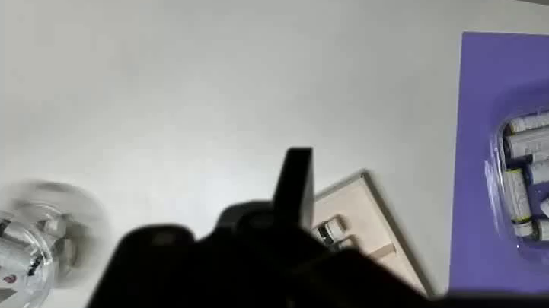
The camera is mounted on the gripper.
the surface at (336, 217) depth from viewpoint - 24.9in.
depth of the surface at (166, 62) - 25.1in.
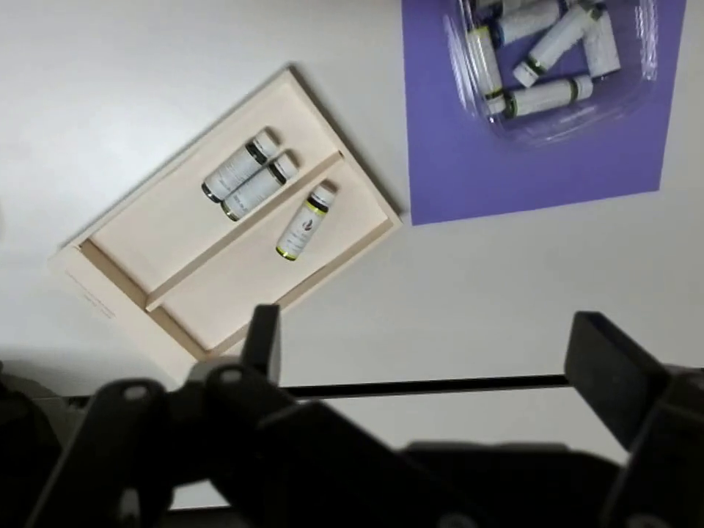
the surface at (571, 252) depth from viewpoint - 23.1in.
depth of the surface at (296, 119) - 19.2in.
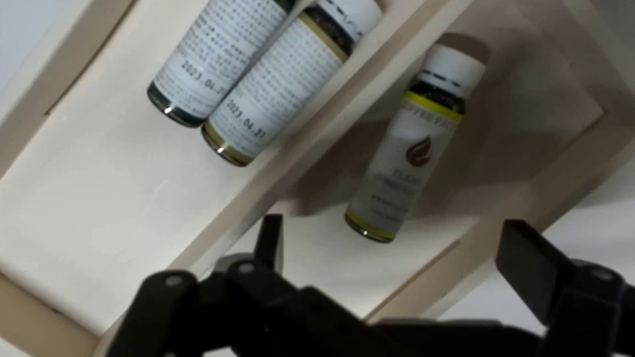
the surface at (284, 178) depth from viewpoint - 6.3in.
depth of the surface at (99, 232) - 7.2in.
